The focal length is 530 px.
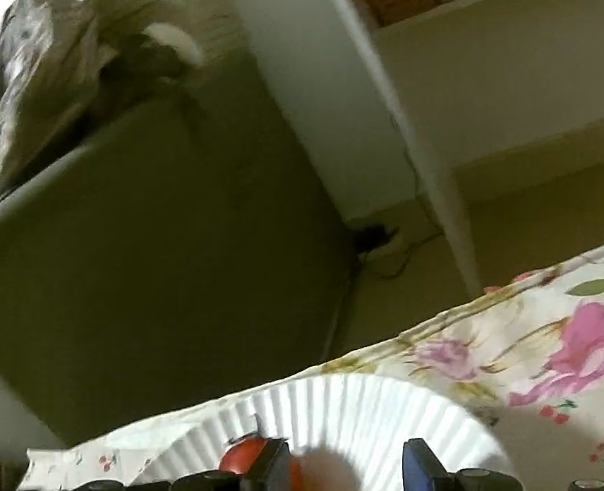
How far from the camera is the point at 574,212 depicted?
92.3cm

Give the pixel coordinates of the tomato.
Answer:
[242,456]

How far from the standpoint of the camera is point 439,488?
92 mm

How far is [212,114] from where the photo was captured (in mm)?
710

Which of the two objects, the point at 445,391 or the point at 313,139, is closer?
the point at 445,391

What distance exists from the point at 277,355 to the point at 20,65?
23.97 inches

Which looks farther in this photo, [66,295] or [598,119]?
[598,119]

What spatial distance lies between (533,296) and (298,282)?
0.57 metres

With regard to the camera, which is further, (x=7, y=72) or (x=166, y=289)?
(x=7, y=72)

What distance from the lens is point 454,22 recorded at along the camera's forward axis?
3.110 feet

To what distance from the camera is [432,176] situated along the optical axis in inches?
28.41

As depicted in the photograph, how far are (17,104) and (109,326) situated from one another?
0.909ft

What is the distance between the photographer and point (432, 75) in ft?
3.33

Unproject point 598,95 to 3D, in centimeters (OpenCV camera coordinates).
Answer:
(61.2, -34.3, 95.6)

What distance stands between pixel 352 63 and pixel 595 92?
51.3cm

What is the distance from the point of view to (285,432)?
0.763 ft

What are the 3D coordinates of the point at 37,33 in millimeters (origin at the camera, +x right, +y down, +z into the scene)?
(-337, -281, 569)

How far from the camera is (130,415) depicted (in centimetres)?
43.9
